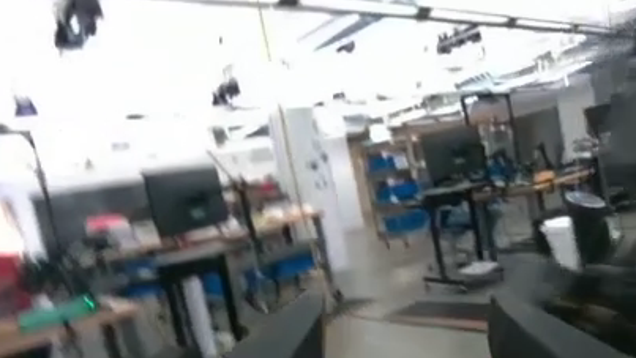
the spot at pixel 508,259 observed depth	465.1 centimetres
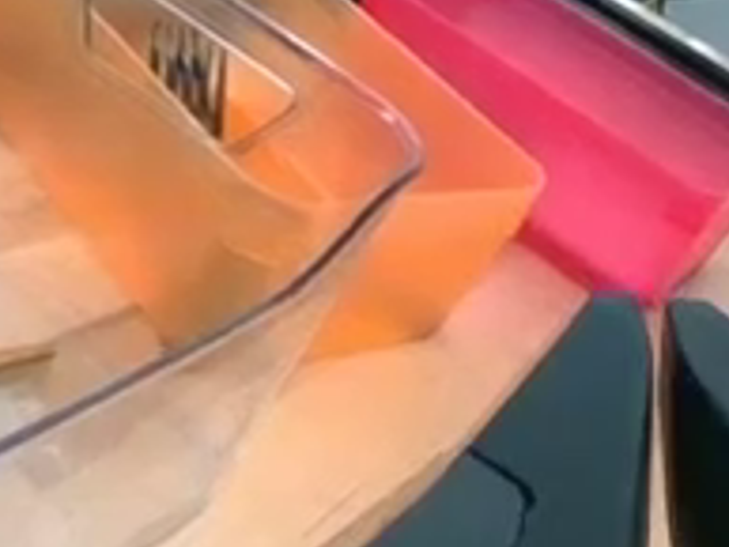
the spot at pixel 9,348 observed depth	34.5 centimetres
